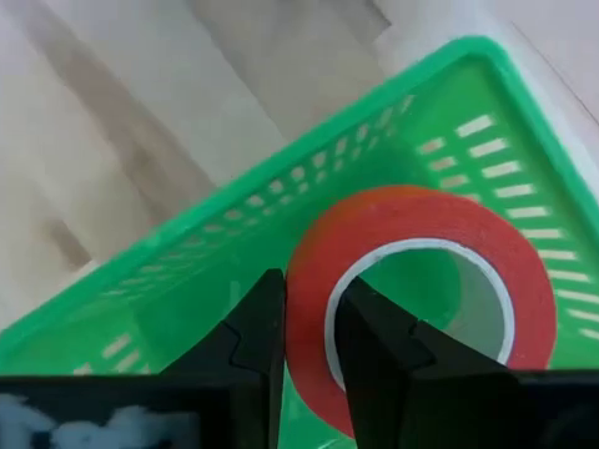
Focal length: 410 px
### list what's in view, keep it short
green basket, red tape roll, black gripper, light wood-look surface

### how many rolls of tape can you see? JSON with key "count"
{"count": 1}

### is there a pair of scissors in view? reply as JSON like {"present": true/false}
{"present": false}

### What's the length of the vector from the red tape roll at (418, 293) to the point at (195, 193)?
Just about 93 mm.

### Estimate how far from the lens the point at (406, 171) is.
Depth: 153 mm.

